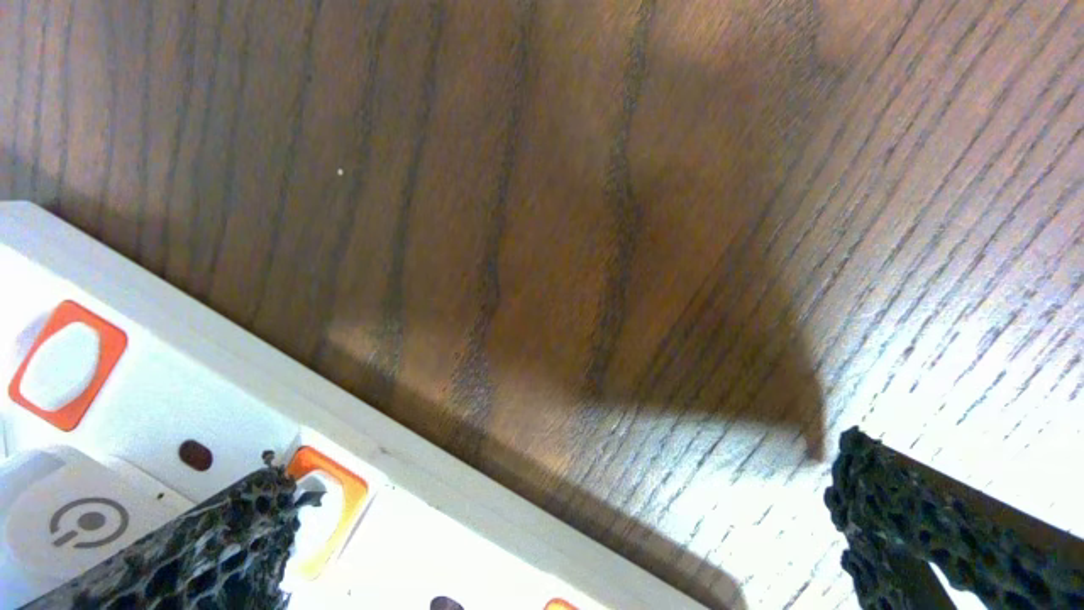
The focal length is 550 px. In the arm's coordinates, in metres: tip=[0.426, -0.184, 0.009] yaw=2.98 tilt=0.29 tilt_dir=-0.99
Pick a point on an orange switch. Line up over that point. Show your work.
Orange switch: at (80, 344)
Going straight down, the gripper lands at: (554, 454)
Gap right in the picture ≈ -0.086 m
Gap up in the picture ≈ 0.024 m
Picture right, in the arm's axes = (cos(yaw), sin(yaw)) = (cos(2.98), sin(2.98)) = (-0.987, 0.161)
Picture up, in the arm's axes = (-sin(yaw), cos(yaw)) = (-0.161, -0.987)
Move = gap right × picture right + gap up × picture up = -0.086 × (-0.987, 0.161) + 0.024 × (-0.161, -0.987) = (0.081, -0.038) m
New position = tip + move = (0.426, -0.184) + (0.081, -0.038) = (0.507, -0.222) m
Length of the move = √(0.081² + (-0.038)²) = 0.089 m
Lined up to begin with (within 0.02 m)? 0.089 ≥ 0.02, so no
